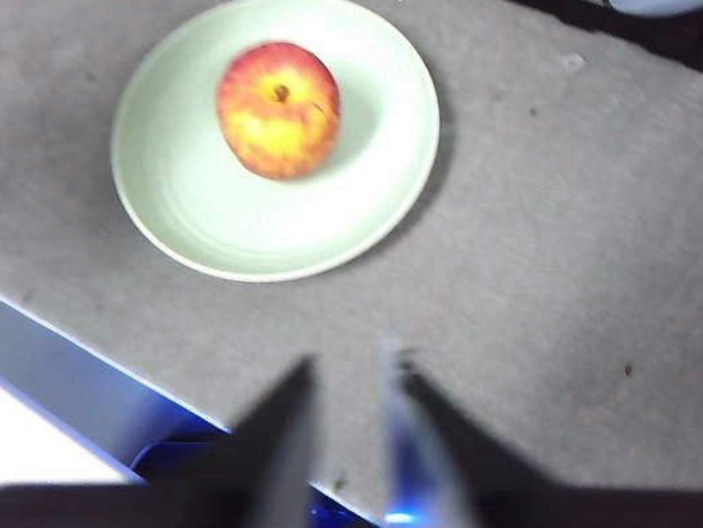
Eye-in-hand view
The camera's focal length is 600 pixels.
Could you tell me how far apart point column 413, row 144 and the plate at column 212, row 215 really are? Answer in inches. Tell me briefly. Just about 5.2 in.
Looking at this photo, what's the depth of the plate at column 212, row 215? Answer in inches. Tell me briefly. Estimated at 14.7 in.
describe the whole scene A pale, light green round plate holding a single red-yellow apple sits on a mottled gray surface, toward the upper left. Dark, out-of-focus gripper fingers reach in from the bottom, with a bright blue glow near them. The lower left corner, past the edge of the gray surface, shows blue and white areas, and part of a pale rounded object is cut off at the top right.
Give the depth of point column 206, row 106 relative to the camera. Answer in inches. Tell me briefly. Roughly 15.7 in from the viewpoint.
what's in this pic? A red and yellow apple on a pale green plate, sitting on a gray surface with blurry dark gripper fingers at the bottom of the frame.
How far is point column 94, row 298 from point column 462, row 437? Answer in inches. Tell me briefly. Straight line: 12.7 in.
